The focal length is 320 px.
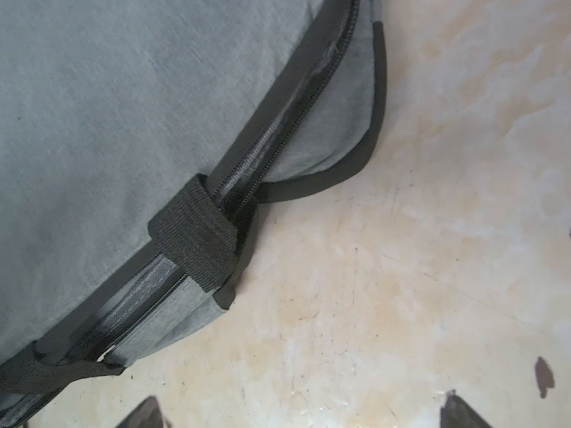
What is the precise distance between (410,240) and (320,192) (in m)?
0.059

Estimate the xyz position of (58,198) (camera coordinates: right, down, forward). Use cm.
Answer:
(-13.8, -0.9, 20.2)

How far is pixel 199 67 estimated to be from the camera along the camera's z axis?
0.532 feet

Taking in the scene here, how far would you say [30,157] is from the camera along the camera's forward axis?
206mm

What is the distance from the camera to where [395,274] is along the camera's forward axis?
0.175m

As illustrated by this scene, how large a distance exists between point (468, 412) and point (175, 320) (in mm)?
170

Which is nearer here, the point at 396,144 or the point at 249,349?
the point at 396,144

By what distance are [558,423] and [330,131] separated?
168mm

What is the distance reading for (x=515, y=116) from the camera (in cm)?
15.2

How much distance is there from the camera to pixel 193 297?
0.192 meters

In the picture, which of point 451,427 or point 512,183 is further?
point 512,183

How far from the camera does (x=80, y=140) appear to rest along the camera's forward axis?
0.626 ft

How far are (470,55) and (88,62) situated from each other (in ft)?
0.685

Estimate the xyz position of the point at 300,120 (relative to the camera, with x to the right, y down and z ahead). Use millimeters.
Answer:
(8, -41, 152)

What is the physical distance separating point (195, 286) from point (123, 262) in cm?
4.4

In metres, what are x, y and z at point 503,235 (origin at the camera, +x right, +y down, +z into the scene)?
(0.109, 0.010, 0.152)

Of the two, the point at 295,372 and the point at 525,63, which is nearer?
the point at 525,63

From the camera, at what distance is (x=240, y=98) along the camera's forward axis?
0.162 metres

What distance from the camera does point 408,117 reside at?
17.5 cm

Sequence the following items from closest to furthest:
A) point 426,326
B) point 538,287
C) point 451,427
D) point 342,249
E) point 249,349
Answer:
point 451,427
point 538,287
point 426,326
point 342,249
point 249,349

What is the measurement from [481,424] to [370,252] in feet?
0.361

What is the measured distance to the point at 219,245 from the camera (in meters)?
0.159

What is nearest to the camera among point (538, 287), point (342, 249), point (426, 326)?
point (538, 287)
